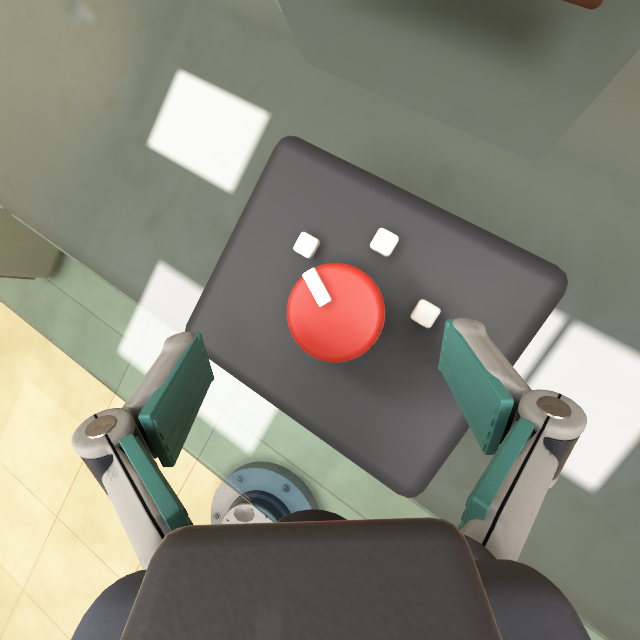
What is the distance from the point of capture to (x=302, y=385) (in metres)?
0.19

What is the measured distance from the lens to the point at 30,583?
4.445 feet

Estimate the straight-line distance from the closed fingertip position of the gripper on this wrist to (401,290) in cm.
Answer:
6.4

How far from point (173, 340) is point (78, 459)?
152.3 cm

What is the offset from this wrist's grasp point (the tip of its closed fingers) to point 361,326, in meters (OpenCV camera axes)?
(0.018, -0.009, 0.015)

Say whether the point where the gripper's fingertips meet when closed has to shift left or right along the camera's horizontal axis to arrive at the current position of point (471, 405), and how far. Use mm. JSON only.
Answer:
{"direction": "right", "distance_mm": 49}

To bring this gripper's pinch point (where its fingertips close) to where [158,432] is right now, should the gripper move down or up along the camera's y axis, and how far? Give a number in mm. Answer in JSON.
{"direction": "down", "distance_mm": 22}

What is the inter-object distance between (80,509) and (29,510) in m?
0.28

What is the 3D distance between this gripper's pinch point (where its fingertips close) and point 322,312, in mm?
25

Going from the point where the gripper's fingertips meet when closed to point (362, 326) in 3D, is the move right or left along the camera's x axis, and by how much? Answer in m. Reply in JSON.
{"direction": "right", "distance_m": 0.018}

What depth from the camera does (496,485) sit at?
0.07 metres

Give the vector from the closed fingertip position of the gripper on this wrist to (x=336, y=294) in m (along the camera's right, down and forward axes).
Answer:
(0.006, -0.024, 0.018)

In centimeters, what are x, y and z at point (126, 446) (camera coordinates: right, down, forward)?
(-5.0, 3.3, 8.5)

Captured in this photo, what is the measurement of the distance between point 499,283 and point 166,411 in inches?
6.15

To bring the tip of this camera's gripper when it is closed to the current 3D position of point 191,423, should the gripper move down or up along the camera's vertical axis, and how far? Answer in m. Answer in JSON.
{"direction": "down", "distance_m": 0.025}

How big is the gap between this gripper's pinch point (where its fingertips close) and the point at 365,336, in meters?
0.03

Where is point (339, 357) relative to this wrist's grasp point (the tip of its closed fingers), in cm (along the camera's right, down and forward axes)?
(0.8, 0.6, 1.9)

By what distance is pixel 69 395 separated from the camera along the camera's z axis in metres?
1.26

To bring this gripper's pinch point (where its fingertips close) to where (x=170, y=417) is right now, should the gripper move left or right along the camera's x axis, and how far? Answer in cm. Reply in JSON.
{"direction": "left", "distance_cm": 4.9}

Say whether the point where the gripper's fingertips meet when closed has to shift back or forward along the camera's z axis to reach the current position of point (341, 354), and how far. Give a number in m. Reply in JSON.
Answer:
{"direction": "forward", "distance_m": 0.018}
